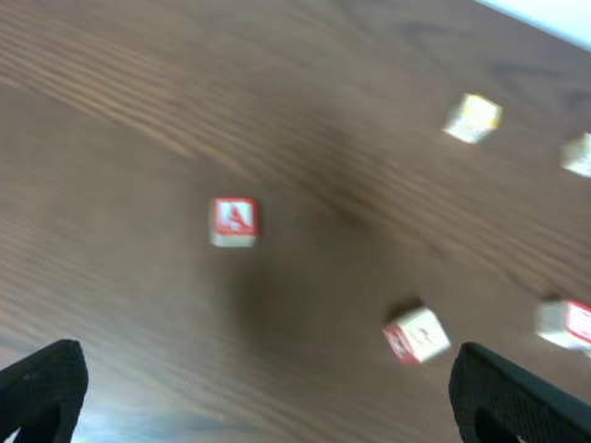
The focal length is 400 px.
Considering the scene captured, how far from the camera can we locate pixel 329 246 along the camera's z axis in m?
0.342

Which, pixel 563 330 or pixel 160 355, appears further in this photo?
pixel 563 330

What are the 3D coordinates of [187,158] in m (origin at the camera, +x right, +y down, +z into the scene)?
(-0.092, -0.054, 0.336)

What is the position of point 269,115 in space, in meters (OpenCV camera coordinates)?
(-0.025, -0.099, 0.370)

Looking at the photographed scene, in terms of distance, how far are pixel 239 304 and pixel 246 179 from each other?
10.7 cm

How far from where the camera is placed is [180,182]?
1.073 feet

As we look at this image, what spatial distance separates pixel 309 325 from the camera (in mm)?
316

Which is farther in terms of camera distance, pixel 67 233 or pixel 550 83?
pixel 550 83

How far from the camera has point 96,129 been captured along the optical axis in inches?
12.75

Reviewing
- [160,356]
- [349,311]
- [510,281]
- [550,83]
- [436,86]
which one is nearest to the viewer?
[160,356]

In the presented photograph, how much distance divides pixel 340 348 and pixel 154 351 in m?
0.141

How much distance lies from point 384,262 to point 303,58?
0.217m

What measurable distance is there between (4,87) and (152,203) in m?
0.161

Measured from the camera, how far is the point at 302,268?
329 mm

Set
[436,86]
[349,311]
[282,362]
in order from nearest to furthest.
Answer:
[282,362] → [349,311] → [436,86]

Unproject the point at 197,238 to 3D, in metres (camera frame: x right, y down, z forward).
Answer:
(-0.079, 0.013, 0.316)

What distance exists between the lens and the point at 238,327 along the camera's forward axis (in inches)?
11.87

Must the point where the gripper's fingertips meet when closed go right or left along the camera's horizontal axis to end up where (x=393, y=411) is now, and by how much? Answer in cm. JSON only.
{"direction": "right", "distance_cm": 8.3}

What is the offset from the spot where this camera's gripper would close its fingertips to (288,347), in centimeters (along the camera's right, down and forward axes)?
(0.3, 6.3, 21.1)

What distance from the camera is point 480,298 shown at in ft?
1.188

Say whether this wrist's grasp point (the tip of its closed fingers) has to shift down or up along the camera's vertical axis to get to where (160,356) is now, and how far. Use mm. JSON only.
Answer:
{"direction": "down", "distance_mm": 63}

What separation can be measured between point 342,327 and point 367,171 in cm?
14.5

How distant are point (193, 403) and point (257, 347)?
2.34 inches

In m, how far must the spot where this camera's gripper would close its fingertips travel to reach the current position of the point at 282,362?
0.219

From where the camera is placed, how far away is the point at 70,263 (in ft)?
0.935

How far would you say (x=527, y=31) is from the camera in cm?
50.0

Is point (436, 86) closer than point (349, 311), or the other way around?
point (349, 311)
